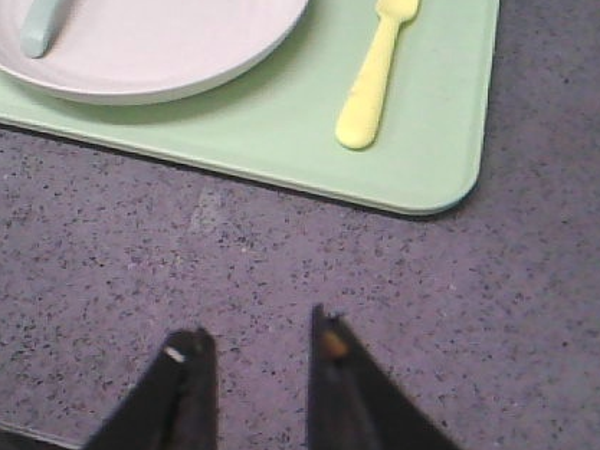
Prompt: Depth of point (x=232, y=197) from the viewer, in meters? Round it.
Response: about 0.37 meters

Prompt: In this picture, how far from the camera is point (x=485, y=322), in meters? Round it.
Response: about 0.34 meters

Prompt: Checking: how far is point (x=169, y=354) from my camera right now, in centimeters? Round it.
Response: about 10 centimeters

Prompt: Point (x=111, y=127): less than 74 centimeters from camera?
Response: yes

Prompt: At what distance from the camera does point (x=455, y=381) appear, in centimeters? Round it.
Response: about 32 centimeters

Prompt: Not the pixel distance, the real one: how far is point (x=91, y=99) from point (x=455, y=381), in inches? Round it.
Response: about 9 inches

